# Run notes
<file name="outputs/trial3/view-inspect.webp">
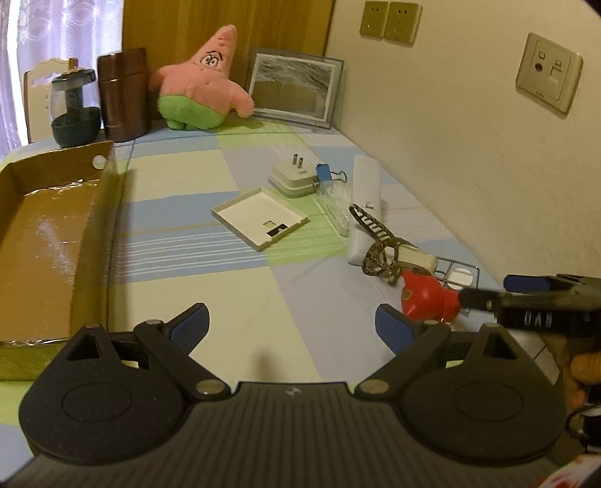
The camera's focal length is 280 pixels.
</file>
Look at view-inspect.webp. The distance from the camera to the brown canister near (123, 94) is 41.7 cm.
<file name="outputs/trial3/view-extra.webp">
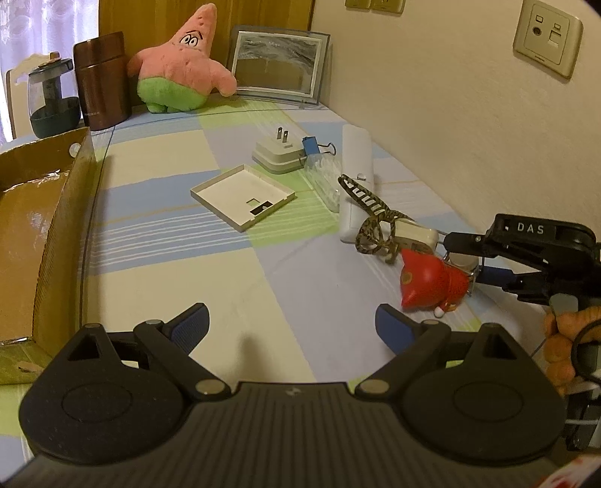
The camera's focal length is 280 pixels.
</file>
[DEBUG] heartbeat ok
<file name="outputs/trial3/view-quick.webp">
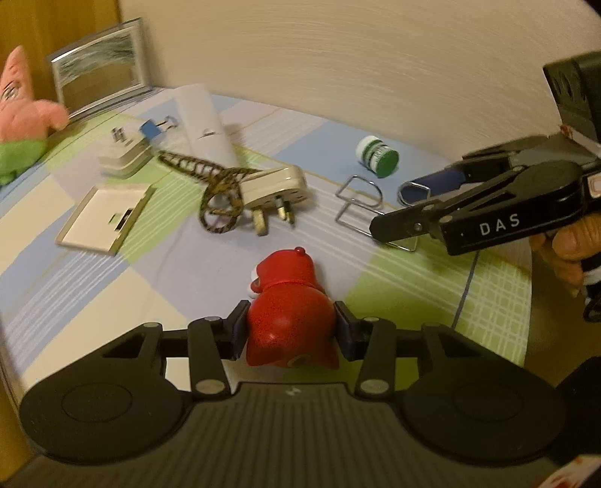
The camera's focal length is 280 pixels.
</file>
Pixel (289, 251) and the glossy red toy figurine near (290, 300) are 3.6 cm apart.
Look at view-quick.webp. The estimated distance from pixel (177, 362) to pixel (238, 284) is 6.6 cm.
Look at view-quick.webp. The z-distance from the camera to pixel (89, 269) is 18.9 cm.
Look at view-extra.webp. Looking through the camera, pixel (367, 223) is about 25.5 cm away.
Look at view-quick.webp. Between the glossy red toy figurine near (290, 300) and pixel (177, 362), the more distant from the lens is pixel (177, 362).
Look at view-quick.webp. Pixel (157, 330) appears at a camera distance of 8.6 cm.
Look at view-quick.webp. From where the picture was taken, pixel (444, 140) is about 27.2 cm away.
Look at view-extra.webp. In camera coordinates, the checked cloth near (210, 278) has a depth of 22.9 cm.
